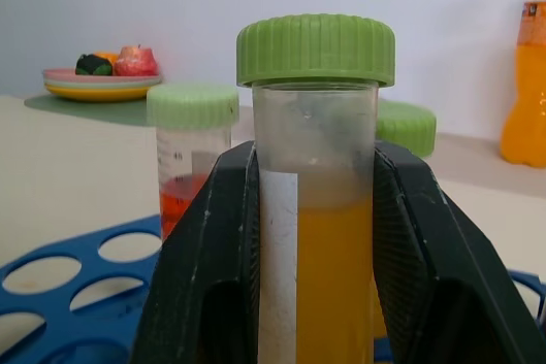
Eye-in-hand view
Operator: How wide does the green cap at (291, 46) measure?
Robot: ~1.2 cm
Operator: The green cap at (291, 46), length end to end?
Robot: ~3.2 cm
